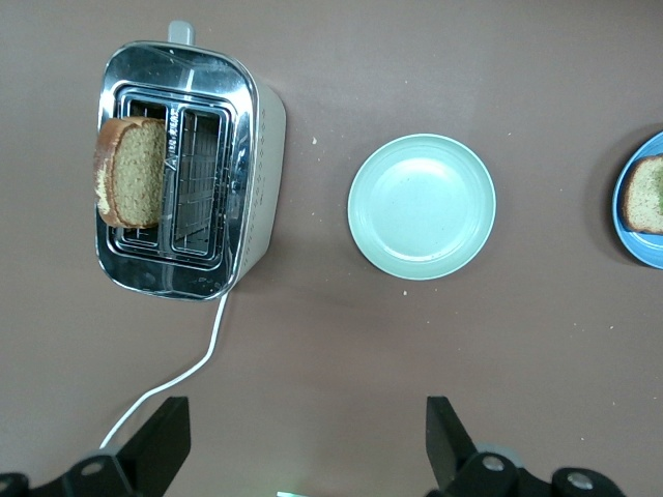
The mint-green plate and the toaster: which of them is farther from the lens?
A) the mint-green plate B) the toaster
A) the mint-green plate
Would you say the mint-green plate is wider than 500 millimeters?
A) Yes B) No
B) No
